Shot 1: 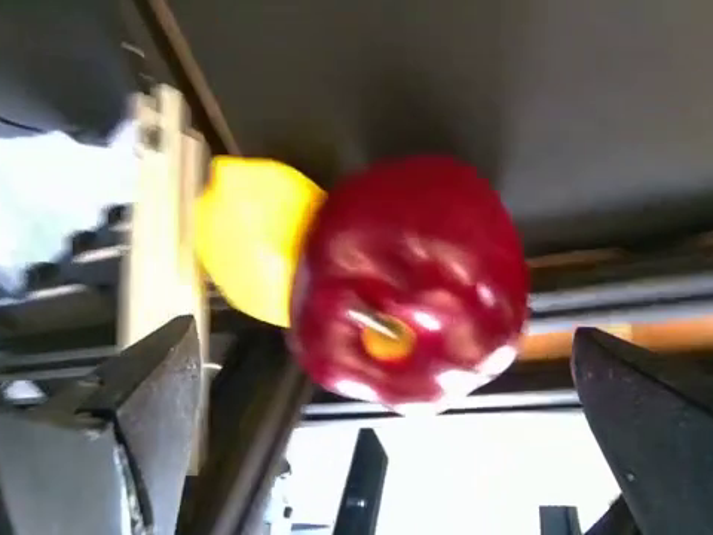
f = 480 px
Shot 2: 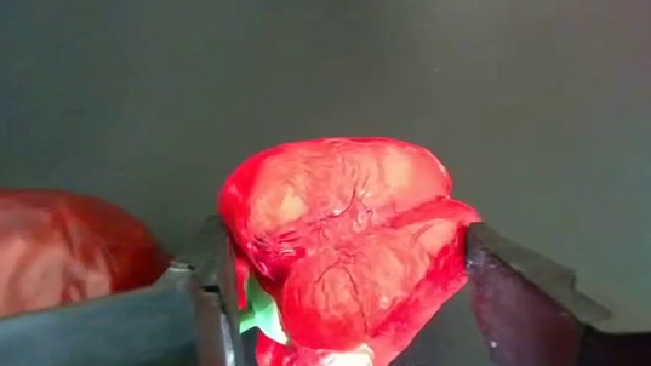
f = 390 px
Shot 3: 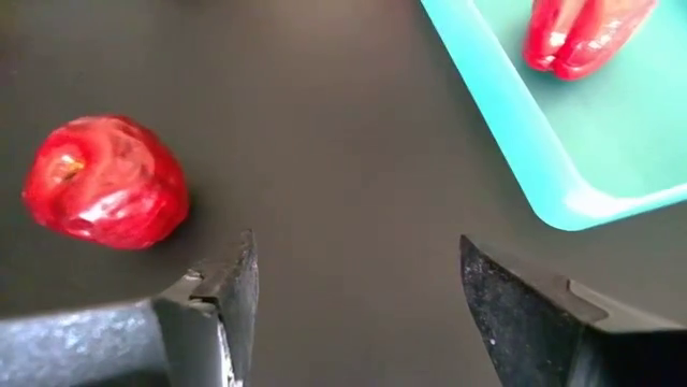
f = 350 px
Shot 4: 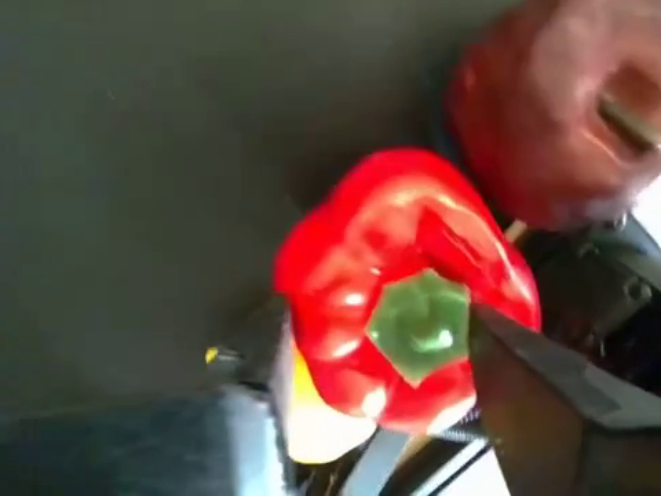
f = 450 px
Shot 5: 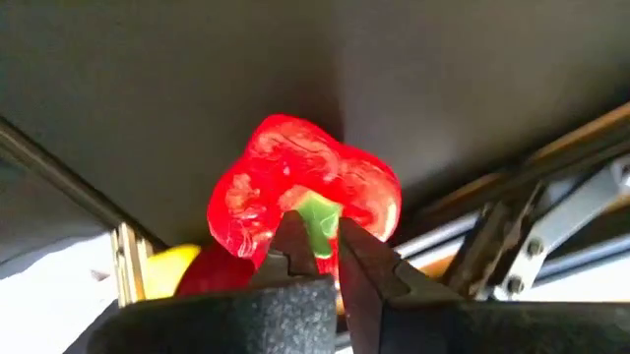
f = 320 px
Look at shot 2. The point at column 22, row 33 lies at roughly 19.2 centimetres from the camera.
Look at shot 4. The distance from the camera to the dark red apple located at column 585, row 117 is 11.1 centimetres.
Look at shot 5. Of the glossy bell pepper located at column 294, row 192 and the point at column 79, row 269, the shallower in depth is the glossy bell pepper located at column 294, row 192.
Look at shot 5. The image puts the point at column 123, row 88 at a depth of 17.2 centimetres.
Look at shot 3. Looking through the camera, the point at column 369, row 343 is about 19.2 centimetres away.
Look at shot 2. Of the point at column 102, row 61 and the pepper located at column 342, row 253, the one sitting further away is the point at column 102, row 61.
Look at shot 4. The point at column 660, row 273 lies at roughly 14.8 centimetres from the camera.
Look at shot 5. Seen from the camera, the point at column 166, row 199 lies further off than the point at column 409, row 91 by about 5.8 centimetres.
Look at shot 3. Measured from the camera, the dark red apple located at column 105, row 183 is 17.6 centimetres away.
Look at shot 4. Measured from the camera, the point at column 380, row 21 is 15.5 centimetres away.
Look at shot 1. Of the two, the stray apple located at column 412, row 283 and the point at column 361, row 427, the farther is the point at column 361, row 427.
